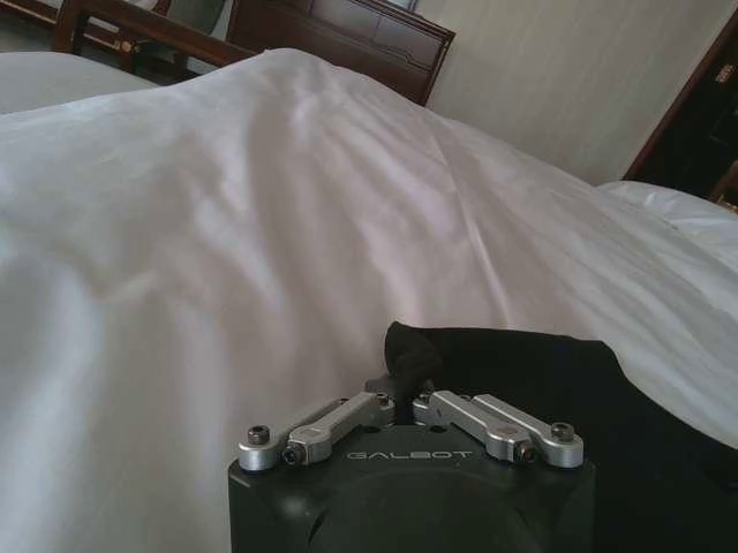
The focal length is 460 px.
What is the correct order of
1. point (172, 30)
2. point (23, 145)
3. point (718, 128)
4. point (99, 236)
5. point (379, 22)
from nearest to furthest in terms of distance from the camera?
point (99, 236) < point (23, 145) < point (172, 30) < point (379, 22) < point (718, 128)

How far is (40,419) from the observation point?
13.5 centimetres

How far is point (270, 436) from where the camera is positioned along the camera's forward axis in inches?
5.05

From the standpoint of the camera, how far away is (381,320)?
25.3 centimetres

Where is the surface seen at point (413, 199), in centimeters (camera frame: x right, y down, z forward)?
(4.0, -8.2, 44.7)

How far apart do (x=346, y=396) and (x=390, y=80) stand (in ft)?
8.660

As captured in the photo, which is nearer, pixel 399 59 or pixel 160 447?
pixel 160 447

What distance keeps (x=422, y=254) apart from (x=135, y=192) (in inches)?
7.65

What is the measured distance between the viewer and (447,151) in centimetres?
71.0

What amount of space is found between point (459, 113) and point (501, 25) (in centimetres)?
56.7

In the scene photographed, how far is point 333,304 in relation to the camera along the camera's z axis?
25.1 centimetres

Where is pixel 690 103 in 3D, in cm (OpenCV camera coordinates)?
(202.4, -115.1, 288.3)

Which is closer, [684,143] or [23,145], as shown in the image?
[23,145]

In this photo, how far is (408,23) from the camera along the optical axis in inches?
95.04

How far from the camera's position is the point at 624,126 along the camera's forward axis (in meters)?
3.094

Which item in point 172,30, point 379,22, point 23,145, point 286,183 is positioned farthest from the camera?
point 379,22

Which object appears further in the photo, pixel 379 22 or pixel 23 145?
pixel 379 22

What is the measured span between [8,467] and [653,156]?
3.654 meters

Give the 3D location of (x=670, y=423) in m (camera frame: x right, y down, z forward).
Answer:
(0.173, 0.082, 0.263)

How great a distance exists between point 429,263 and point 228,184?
0.498 feet

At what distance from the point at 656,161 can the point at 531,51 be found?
1.134 meters

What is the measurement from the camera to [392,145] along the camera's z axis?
0.589 m

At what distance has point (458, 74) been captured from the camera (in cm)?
296.9
